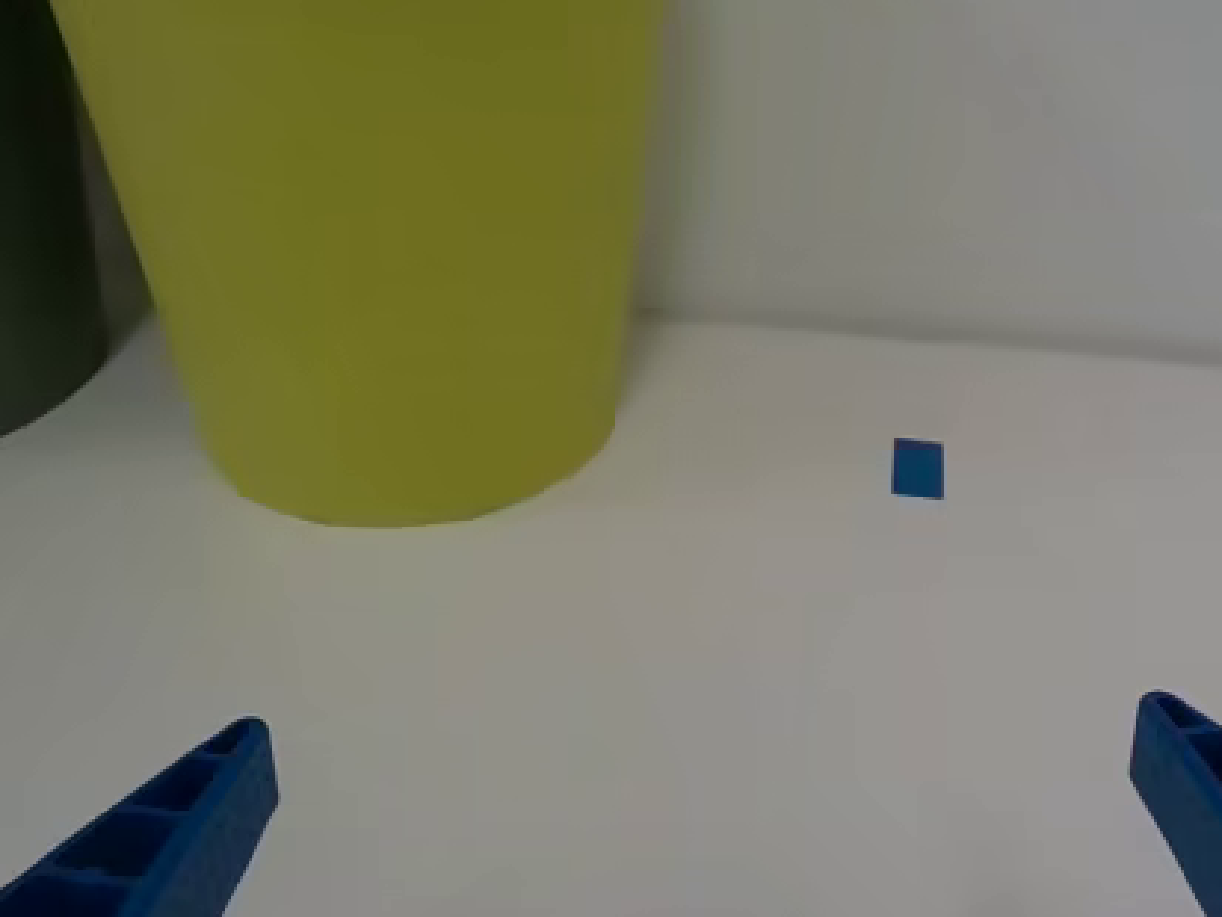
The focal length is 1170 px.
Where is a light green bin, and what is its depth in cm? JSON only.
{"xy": [397, 107], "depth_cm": 30.5}
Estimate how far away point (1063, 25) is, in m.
0.446
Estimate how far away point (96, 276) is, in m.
0.457
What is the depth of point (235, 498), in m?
0.400
